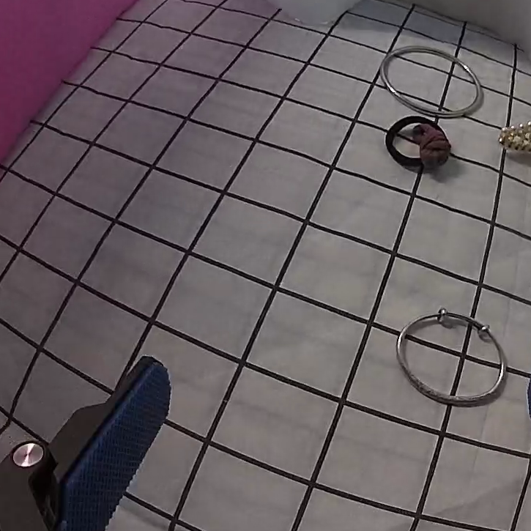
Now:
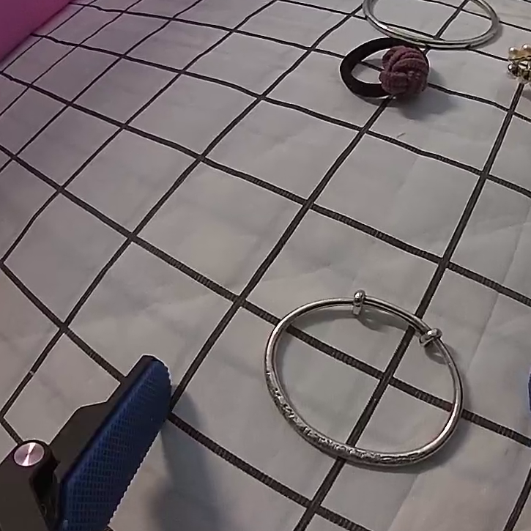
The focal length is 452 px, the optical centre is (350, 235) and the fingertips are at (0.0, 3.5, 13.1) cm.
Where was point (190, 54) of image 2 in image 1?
[254, 122]
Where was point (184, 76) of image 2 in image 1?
[259, 145]
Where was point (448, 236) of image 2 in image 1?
[479, 267]
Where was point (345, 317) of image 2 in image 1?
[434, 324]
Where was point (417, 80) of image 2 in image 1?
[444, 156]
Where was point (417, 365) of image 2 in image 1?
[477, 349]
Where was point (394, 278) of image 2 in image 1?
[456, 297]
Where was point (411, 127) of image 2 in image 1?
[441, 189]
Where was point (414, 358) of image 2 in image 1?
[474, 345]
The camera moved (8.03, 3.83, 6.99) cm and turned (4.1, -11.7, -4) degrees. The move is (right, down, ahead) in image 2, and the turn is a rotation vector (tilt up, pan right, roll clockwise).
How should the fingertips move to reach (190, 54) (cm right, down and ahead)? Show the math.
Match in image 1: (254, 122)
Lens distortion: too large to triangulate
Depth ≈ 20.1 cm
Right of the camera ≈ -8.0 cm
Down from the camera ≈ -9.0 cm
From the fingertips = (right, down, depth) - fingertips = (-8.0, -9.0, 20.1) - (0.0, 3.5, 13.1) = (-8.0, -12.5, 7.0) cm
Is that point where the fingertips would close? no
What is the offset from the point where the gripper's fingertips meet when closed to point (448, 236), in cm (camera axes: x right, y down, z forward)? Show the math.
Match in image 1: (479, 267)
Lens distortion: small
Corrected for the turn = (479, 267) rotated by (-4.1, 11.7, 4) degrees = (584, 317)
Disparity in x = 584 - 448 = 136 px
Pixels from centre = 584 - 350 = 234 px
Depth = (focal length × move right - pixels from centre × move ahead) / disparity = (452 × 8.03 - 234 × 6.99) / 136 = (3629.56 - 1635.66) / 136 = 1993.9 / 136 = 14.7 cm
Right of the camera = (x - centre x) × depth / focal length = (448 - 350) × 14.7 / 452 = 3.2 cm
Down from the camera = (y - centre y) × depth / focal length = (236 - 235) × 14.7 / 452 = 0.0 cm
From the fingertips = (right, down, depth) - fingertips = (3.2, 0.0, 14.7) - (0.0, 3.5, 13.1) = (3.2, -3.5, 1.6) cm
Is that point where the fingertips would close? no
